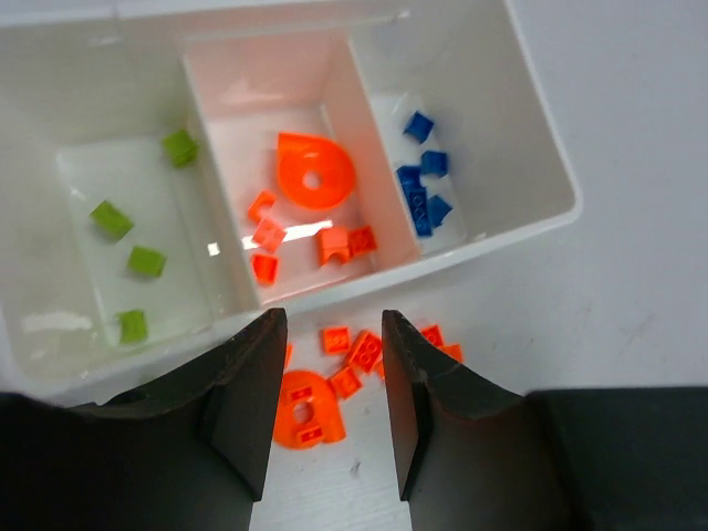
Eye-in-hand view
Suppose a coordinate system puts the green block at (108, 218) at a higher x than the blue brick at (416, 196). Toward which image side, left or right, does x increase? left
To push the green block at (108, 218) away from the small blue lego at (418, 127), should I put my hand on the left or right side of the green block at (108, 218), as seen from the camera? right
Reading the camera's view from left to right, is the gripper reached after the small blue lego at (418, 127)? no
